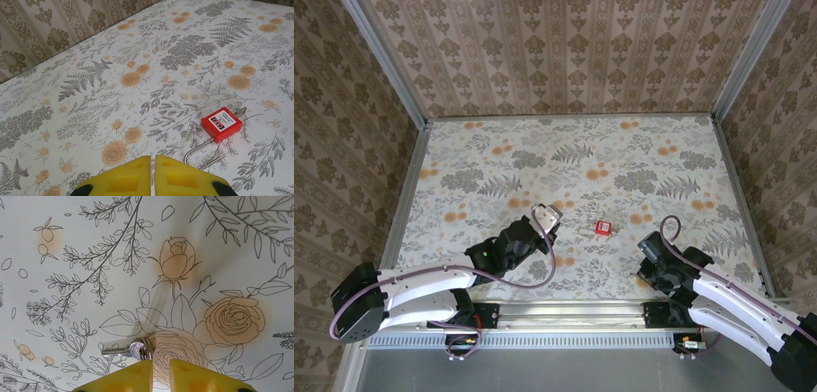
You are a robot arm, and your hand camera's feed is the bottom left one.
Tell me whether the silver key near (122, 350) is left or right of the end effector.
Left, I think.
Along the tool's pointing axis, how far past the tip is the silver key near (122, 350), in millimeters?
Around 21 mm forward.
